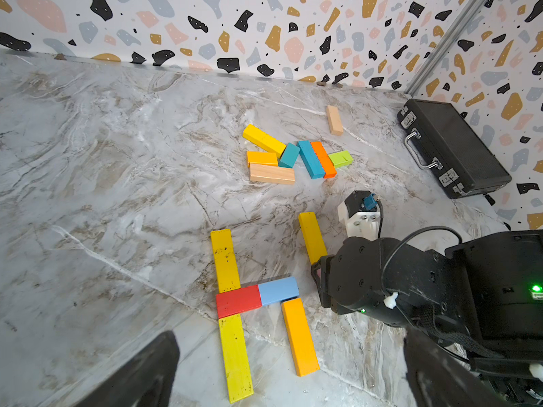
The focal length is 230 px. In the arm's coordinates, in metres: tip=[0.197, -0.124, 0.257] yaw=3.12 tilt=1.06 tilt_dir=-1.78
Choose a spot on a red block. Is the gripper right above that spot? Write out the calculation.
Red block: pixel (236, 301)
Going straight down, the gripper lands at: (231, 356)
Gap right in the picture ~ 0.000 m
Gap up in the picture ~ 0.062 m
Picture right, in the arm's axes = (cos(yaw), sin(yaw)) = (cos(3.12), sin(3.12)) = (-1.000, 0.022)
Picture up, in the arm's axes = (-sin(yaw), cos(yaw)) = (-0.022, -1.000)
Move = gap right * picture right + gap up * picture up = 0.000 * (-1.000, 0.022) + 0.062 * (-0.022, -1.000) = (-0.001, -0.062) m
Goal = tip + move = (0.197, -0.124) + (-0.001, -0.062) = (0.196, -0.186) m
Distance to move = sqrt((-0.001)**2 + (-0.062)**2) = 0.062 m
Lined up (within 0.02 m)? 0.062 >= 0.02, so no
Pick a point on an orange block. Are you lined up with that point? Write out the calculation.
Orange block: pixel (326, 163)
Going straight down, the gripper lands at: (231, 356)
Gap right in the picture ~ 0.161 m
Gap up in the picture ~ 0.343 m
Picture right, in the arm's axes = (cos(yaw), sin(yaw)) = (cos(3.12), sin(3.12)) = (-1.000, 0.022)
Picture up, in the arm's axes = (-sin(yaw), cos(yaw)) = (-0.022, -1.000)
Move = gap right * picture right + gap up * picture up = 0.161 * (-1.000, 0.022) + 0.343 * (-0.022, -1.000) = (-0.169, -0.339) m
Goal = tip + move = (0.197, -0.124) + (-0.169, -0.339) = (0.028, -0.463) m
Distance to move = sqrt((-0.169)**2 + (-0.339)**2) = 0.379 m
Lined up (within 0.02 m)? 0.379 >= 0.02, so no
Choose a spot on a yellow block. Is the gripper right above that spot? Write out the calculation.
Yellow block: pixel (306, 362)
Going straight down, the gripper lands at: (231, 356)
Gap right in the picture ~ 0.100 m
Gap up in the picture ~ -0.006 m
Picture right, in the arm's axes = (cos(yaw), sin(yaw)) = (cos(3.12), sin(3.12)) = (-1.000, 0.022)
Picture up, in the arm's axes = (-sin(yaw), cos(yaw)) = (-0.022, -1.000)
Move = gap right * picture right + gap up * picture up = 0.100 * (-1.000, 0.022) + (-0.006) * (-0.022, -1.000) = (-0.100, 0.008) m
Goal = tip + move = (0.197, -0.124) + (-0.100, 0.008) = (0.097, -0.116) m
Distance to move = sqrt((-0.100)**2 + 0.008**2) = 0.100 m
Lined up (within 0.02 m)? 0.100 >= 0.02, so no
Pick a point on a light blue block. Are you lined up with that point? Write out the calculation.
Light blue block: pixel (279, 290)
Going straight down, the gripper lands at: (231, 356)
Gap right in the picture ~ 0.060 m
Gap up in the picture ~ 0.080 m
Picture right, in the arm's axes = (cos(yaw), sin(yaw)) = (cos(3.12), sin(3.12)) = (-1.000, 0.022)
Picture up, in the arm's axes = (-sin(yaw), cos(yaw)) = (-0.022, -1.000)
Move = gap right * picture right + gap up * picture up = 0.060 * (-1.000, 0.022) + 0.080 * (-0.022, -1.000) = (-0.062, -0.079) m
Goal = tip + move = (0.197, -0.124) + (-0.062, -0.079) = (0.135, -0.203) m
Distance to move = sqrt((-0.062)**2 + (-0.079)**2) = 0.100 m
Lined up (within 0.02 m)? 0.100 >= 0.02, so no
